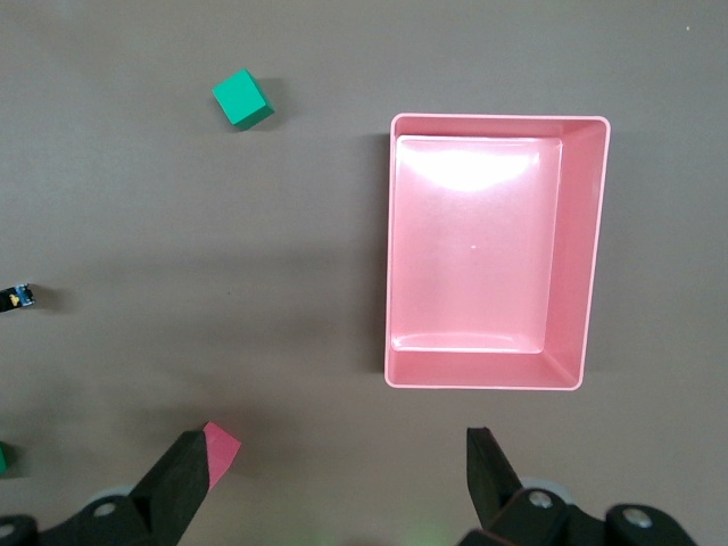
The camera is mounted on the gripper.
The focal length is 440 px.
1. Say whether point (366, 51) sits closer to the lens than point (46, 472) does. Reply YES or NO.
YES
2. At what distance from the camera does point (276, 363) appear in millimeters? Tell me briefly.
The camera sees point (276, 363) at a depth of 643 millimetres.
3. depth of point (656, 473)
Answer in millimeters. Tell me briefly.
Seen from the camera, point (656, 473) lies at a depth of 663 millimetres.
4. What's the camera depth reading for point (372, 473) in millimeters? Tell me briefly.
In this image, the depth of point (372, 473) is roughly 675 millimetres.
